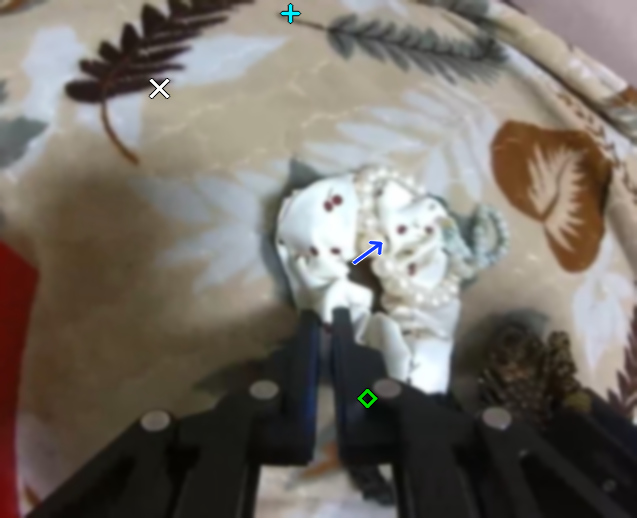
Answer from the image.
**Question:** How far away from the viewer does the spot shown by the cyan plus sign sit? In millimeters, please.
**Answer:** 185 millimeters

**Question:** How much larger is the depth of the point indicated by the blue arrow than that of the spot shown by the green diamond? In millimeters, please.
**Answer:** 46 millimeters

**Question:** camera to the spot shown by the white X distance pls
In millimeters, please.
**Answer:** 145 millimeters

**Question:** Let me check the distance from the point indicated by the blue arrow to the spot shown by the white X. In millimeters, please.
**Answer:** 129 millimeters

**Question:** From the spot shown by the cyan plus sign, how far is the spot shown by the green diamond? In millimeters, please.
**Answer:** 220 millimeters

